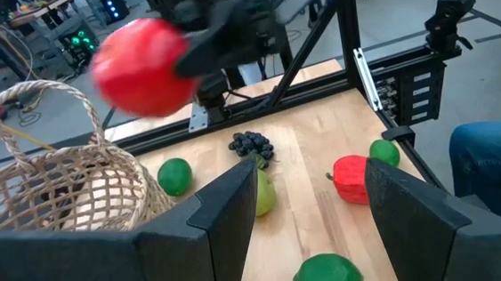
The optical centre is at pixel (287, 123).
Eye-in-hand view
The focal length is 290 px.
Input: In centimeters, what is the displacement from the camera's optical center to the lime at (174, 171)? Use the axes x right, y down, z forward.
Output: [-22.5, 9.5, 57.6]
